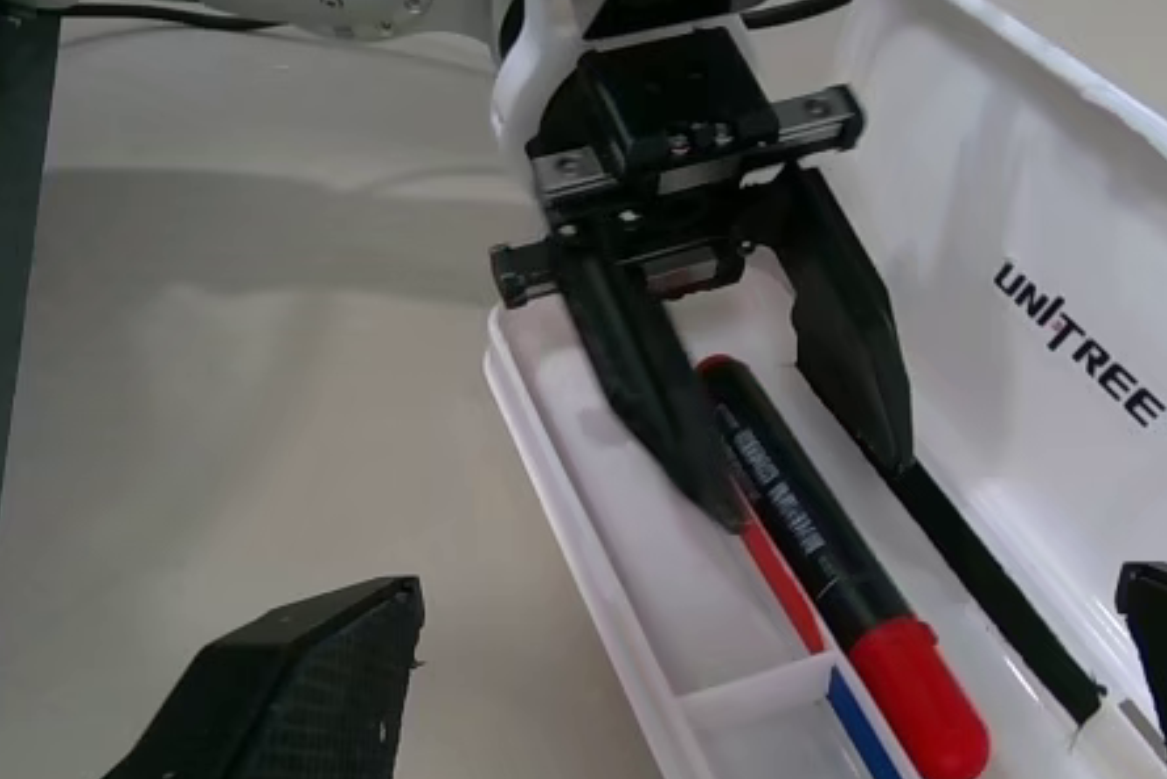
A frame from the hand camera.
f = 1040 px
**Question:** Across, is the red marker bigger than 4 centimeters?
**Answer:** no

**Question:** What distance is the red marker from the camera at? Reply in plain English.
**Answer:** The camera is separated from the red marker by 20.8 centimeters.

